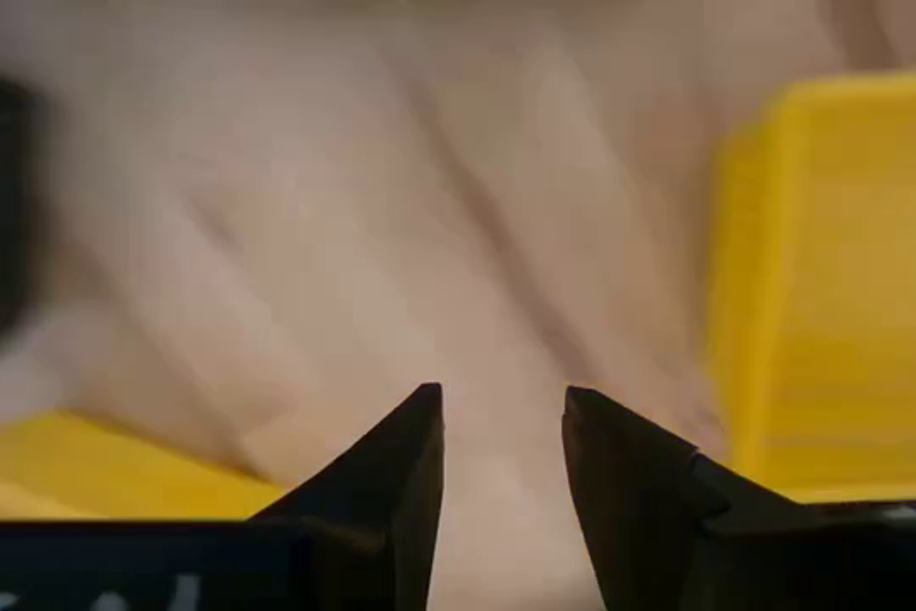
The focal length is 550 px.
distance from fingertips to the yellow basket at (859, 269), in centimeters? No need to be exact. 17 cm.
